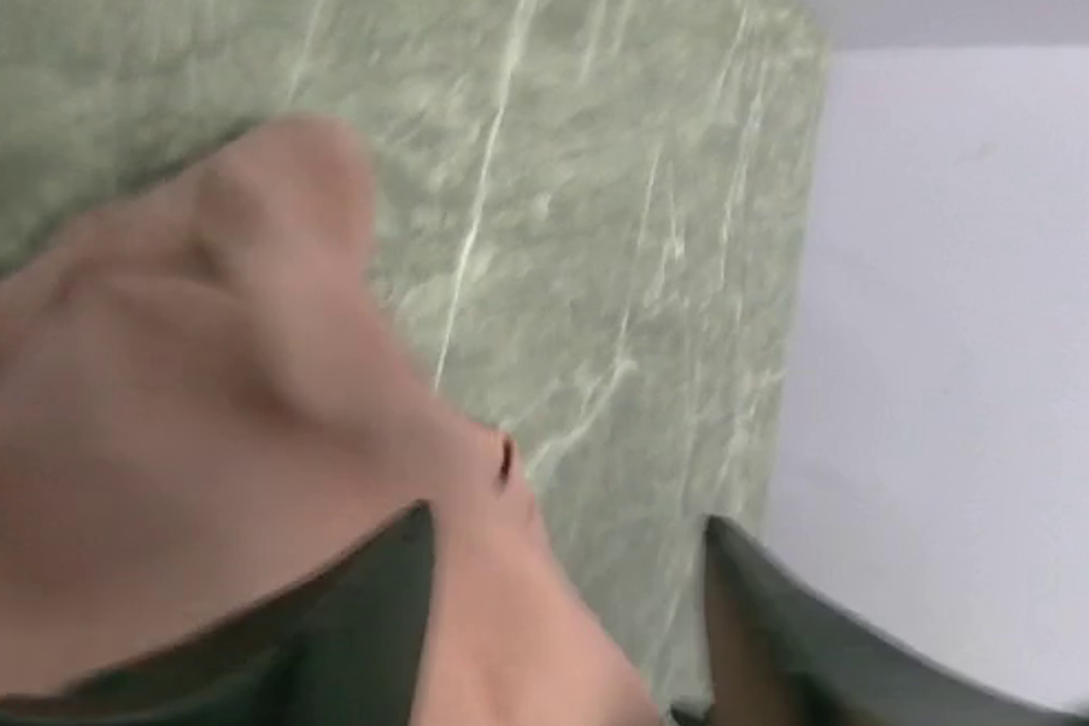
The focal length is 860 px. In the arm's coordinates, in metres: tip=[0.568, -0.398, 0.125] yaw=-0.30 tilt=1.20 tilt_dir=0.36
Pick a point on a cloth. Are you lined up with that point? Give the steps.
Cloth: pixel (177, 412)
Spot straight below the gripper: (256, 464)
Gap right in the picture: about -0.016 m
Gap up in the picture: about 0.015 m
Picture right, in the arm's axes = (cos(yaw), sin(yaw)) = (cos(-0.30), sin(-0.30)) = (0.955, -0.296)
Picture up, in the arm's axes = (-sin(yaw), cos(yaw)) = (0.296, 0.955)
Move = gap right * picture right + gap up * picture up = -0.016 * (0.955, -0.296) + 0.015 * (0.296, 0.955) = (-0.011, 0.019) m
Goal = tip + move = (0.568, -0.398) + (-0.011, 0.019) = (0.557, -0.379) m
Distance to move = sqrt((-0.011)^2 + 0.019^2) = 0.022 m
Lined up (within 0.02 m)? 0.022 >= 0.02, so no
